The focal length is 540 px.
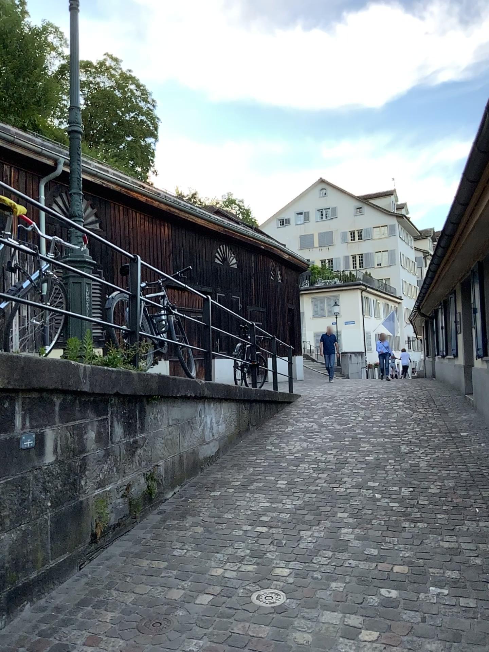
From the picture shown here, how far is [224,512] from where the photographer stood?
13.7 ft

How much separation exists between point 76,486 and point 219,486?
1.75m

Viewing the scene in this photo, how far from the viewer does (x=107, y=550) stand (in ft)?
11.5

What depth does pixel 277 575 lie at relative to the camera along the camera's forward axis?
3.10 m

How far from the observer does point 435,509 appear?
13.2 ft

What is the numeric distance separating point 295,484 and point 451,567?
1838mm

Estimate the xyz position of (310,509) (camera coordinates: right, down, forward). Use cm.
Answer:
(51, 145, 414)

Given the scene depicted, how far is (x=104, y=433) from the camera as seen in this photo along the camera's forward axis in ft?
12.2

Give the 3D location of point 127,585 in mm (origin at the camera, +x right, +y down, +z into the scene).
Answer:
(-647, 1487, 3025)

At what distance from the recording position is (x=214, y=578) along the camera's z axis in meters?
3.09

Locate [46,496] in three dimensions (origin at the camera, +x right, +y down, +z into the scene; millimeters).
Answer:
(-1104, 993, 3035)

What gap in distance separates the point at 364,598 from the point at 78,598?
151 centimetres

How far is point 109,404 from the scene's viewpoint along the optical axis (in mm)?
3762

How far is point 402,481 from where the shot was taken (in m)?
4.73

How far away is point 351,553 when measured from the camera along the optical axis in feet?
11.0
